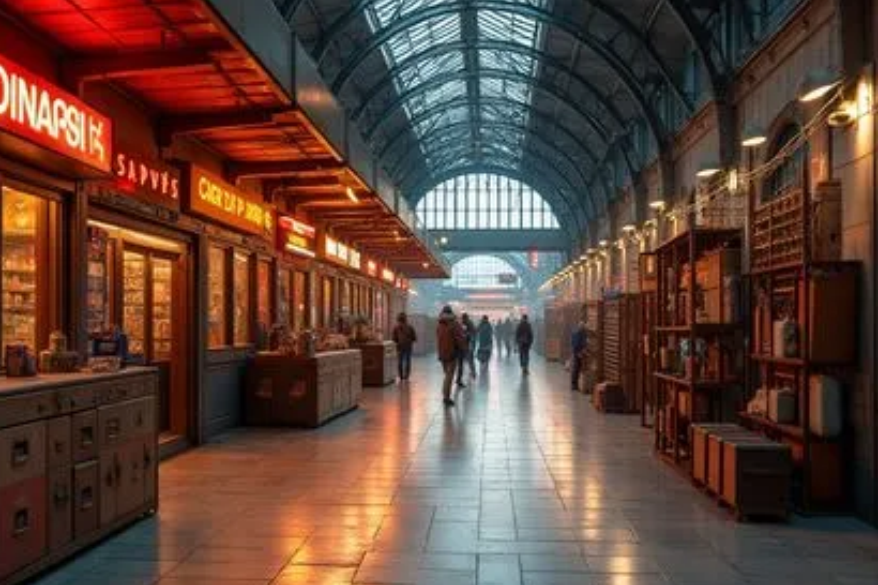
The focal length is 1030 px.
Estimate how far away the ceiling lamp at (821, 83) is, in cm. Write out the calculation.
Edge pixels: (797, 96), (840, 74)
True span: about 34.5 cm
Span in pixels = sqrt((840 - 797)^2 + (96 - 74)^2) = 48 px
Depth = focal length * true span / span in pixels = 1030 * 34.5 / 48 = 740.3 cm
